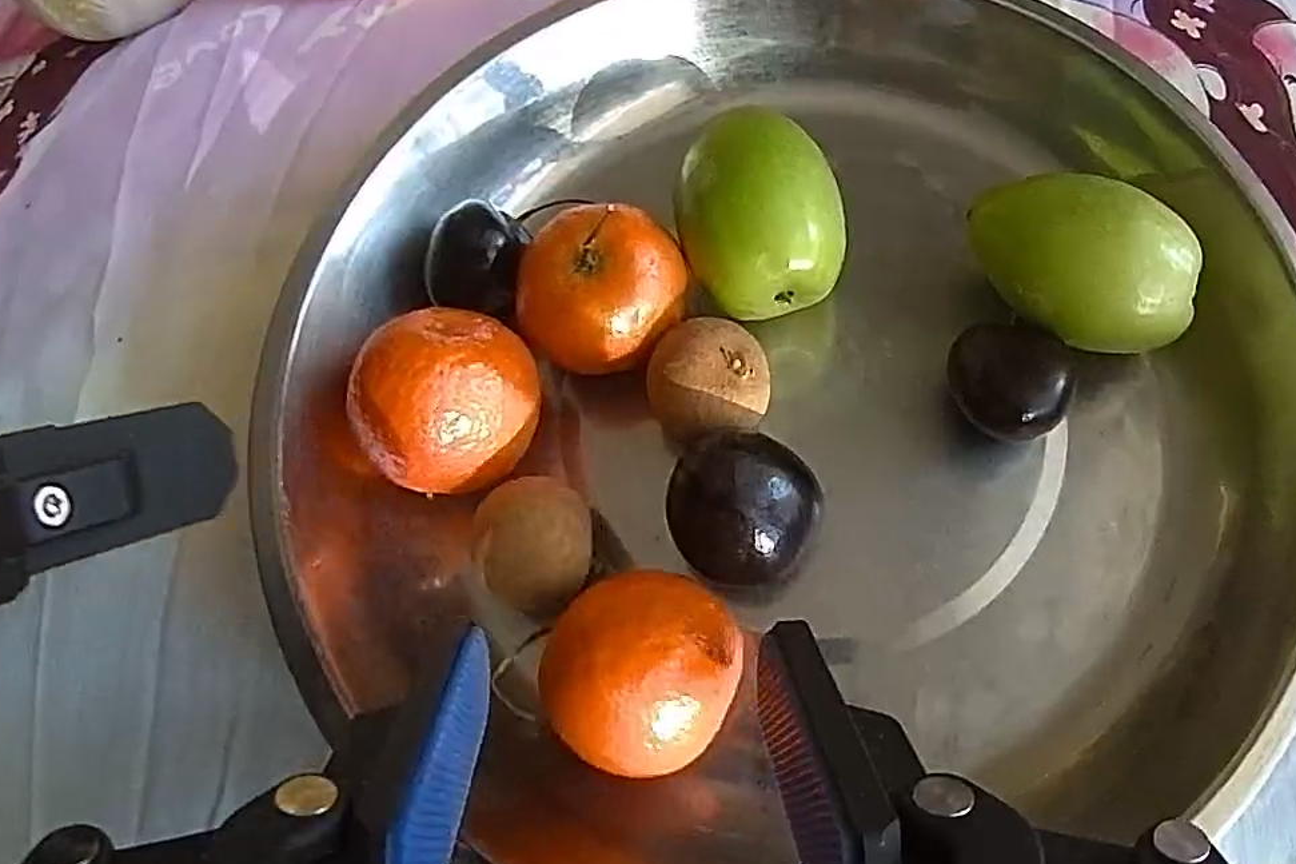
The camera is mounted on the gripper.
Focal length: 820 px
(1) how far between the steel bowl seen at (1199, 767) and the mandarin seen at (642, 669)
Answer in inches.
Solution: 4.0 in
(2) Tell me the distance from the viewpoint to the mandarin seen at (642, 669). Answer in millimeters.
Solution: 127 mm
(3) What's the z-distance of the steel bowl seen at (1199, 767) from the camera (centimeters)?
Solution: 10.8 cm
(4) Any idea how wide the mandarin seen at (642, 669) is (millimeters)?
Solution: 33 mm
